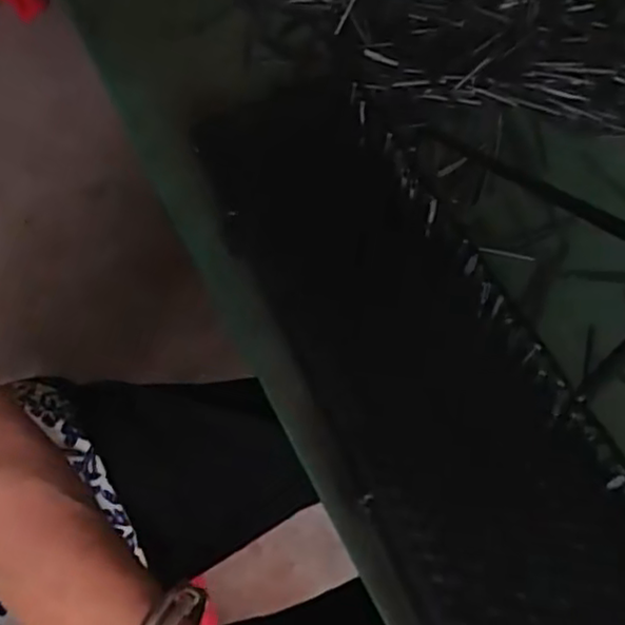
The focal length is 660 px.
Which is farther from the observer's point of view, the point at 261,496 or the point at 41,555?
the point at 261,496

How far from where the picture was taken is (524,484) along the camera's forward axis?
1.308ft

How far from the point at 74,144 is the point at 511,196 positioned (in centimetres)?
111.8

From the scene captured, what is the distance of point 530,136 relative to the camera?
0.584 meters

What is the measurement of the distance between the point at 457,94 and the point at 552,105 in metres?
0.084

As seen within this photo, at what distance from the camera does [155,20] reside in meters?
0.642

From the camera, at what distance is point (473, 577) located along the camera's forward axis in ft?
1.223

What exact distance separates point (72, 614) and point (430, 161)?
0.411m

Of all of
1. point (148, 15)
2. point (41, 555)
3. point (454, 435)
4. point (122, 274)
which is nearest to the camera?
point (41, 555)

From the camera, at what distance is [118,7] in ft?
2.169

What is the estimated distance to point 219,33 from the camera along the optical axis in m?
0.642

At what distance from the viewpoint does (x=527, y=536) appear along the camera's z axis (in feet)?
1.263

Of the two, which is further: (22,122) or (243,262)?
(22,122)

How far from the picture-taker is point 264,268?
520 mm

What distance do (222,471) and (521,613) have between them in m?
0.241

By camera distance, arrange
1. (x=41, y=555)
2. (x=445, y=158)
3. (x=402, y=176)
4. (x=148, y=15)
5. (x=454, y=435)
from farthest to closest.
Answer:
(x=148, y=15), (x=445, y=158), (x=402, y=176), (x=454, y=435), (x=41, y=555)

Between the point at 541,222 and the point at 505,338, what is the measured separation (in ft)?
0.501

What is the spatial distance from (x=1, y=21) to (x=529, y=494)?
1.557m

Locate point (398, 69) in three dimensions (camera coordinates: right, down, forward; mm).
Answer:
(81, -231, 606)

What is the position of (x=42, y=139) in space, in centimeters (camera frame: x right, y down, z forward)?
(-58.7, -38.0, 139.0)

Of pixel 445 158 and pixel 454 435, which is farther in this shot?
pixel 445 158

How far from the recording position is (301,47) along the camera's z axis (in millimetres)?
650

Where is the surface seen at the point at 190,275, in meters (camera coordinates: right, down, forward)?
(-0.243, -0.079, 1.305)
